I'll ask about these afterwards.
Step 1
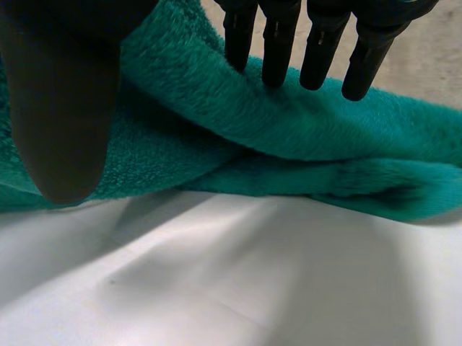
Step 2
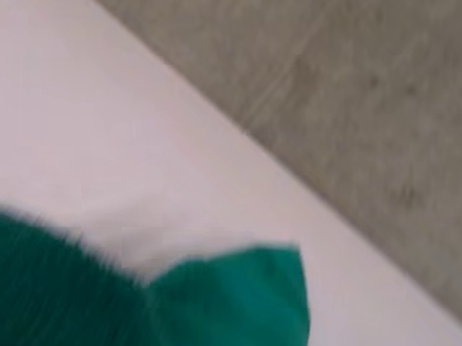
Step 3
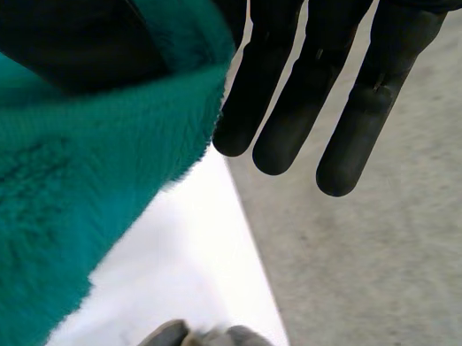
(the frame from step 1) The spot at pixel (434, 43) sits 469 mm from the camera.
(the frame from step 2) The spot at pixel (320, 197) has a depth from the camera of 656 mm.
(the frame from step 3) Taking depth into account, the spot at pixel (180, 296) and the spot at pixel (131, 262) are 101 mm apart.
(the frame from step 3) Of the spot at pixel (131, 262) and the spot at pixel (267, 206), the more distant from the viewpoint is the spot at pixel (267, 206).
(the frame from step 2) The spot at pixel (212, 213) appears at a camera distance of 465 mm.
